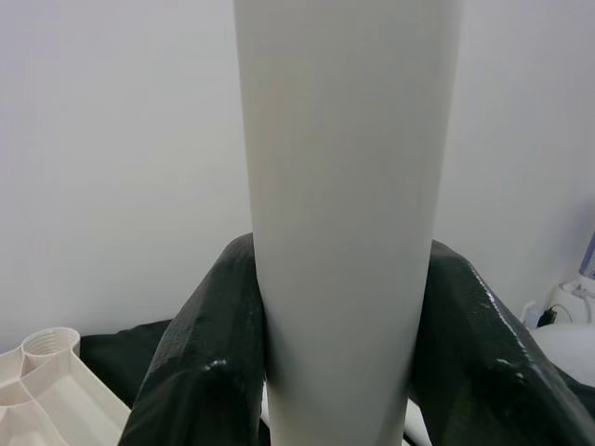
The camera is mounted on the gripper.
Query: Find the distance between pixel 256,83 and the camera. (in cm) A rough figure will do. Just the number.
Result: 6
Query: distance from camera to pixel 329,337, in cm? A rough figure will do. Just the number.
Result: 6
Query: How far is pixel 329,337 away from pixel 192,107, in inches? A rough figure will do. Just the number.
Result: 20
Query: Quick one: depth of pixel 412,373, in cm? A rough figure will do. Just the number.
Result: 7
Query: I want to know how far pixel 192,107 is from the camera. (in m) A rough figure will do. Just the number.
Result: 0.51
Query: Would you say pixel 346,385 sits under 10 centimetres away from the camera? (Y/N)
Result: Y
